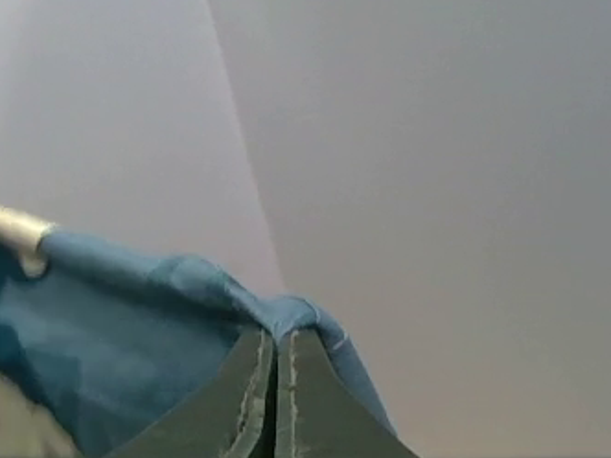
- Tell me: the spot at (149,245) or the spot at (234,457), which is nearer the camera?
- the spot at (234,457)
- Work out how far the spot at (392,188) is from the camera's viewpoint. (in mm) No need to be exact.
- approximately 840 mm
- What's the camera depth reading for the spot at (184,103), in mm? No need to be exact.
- approximately 1048 mm
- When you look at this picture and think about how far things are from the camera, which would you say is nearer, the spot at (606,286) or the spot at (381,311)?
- the spot at (606,286)
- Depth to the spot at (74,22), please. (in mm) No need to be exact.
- approximately 946 mm
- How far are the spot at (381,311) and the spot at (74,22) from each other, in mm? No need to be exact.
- approximately 548 mm
